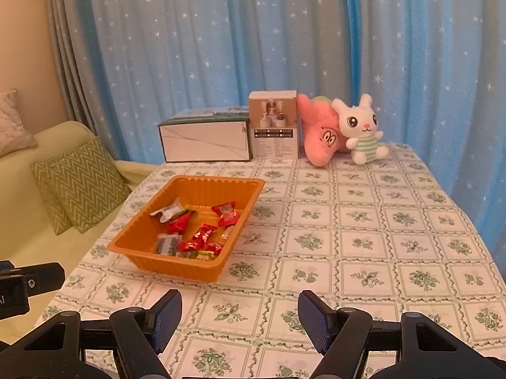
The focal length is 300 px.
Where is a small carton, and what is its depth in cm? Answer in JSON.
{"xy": [272, 109], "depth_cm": 77.5}
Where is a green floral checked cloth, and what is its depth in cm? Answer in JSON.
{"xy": [374, 237], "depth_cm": 52.2}
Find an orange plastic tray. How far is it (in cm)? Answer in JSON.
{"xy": [201, 192], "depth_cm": 66.4}
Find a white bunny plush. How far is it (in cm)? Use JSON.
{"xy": [356, 122], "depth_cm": 71.6}
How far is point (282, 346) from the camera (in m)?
0.368
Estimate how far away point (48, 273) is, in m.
0.169
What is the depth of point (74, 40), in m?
1.211
